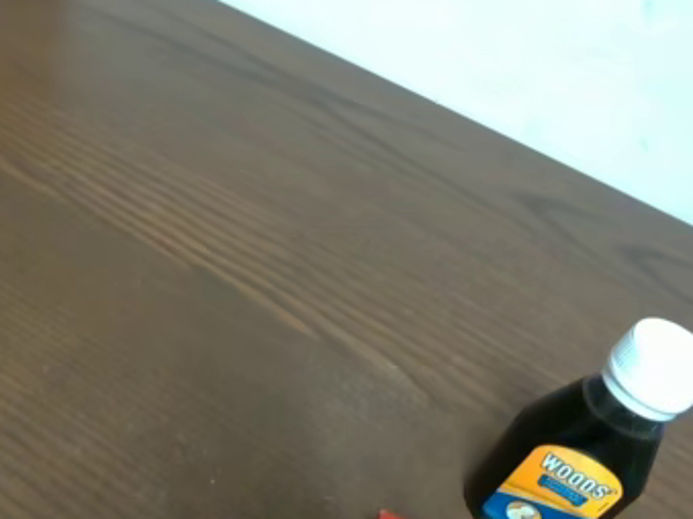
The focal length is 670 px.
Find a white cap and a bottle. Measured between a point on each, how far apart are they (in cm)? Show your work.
White cap: at (661, 370), depth ≈ 21.3 cm
Bottle: at (561, 475), depth ≈ 24.7 cm
Offset in the image plane ≈ 4.5 cm
Depth offset = 24.7 - 21.3 = 3.4 cm
Straight-line distance = √(offset in the image plane² + depth offset²) = √(4.5² + 3.4²) = 5.6 cm
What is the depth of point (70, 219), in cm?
35.4
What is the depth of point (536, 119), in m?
0.574
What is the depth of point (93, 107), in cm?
43.7
